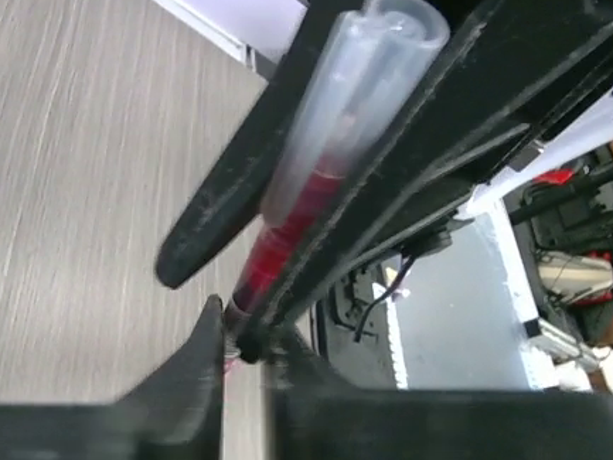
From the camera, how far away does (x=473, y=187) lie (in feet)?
0.48

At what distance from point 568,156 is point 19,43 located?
1.480 feet

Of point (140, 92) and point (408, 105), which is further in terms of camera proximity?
point (140, 92)

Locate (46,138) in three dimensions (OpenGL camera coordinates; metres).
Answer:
(-0.196, 0.069, -0.403)

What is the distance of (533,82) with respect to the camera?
0.293ft

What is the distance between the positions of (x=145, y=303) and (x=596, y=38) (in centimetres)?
36.8

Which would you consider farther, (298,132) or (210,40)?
(210,40)

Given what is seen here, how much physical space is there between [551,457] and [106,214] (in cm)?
41.8

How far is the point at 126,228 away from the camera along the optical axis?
1.391ft

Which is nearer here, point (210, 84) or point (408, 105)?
point (408, 105)

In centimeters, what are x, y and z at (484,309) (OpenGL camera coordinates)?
(26.9, -12.1, -86.5)

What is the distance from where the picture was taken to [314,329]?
1.785 ft

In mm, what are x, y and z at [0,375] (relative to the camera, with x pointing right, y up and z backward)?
(-178, -85, -308)

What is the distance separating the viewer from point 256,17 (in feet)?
2.39

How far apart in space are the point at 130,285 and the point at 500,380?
0.59 m

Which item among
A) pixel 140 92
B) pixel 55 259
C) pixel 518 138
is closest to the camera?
pixel 518 138

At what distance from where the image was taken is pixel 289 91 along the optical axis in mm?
93

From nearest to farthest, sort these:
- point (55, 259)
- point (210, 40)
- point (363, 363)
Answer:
1. point (55, 259)
2. point (363, 363)
3. point (210, 40)

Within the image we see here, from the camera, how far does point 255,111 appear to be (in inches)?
3.68

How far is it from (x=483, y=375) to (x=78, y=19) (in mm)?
649

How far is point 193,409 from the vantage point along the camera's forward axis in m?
0.07

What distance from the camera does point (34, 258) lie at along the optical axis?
14.02 inches

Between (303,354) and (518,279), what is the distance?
99.8cm
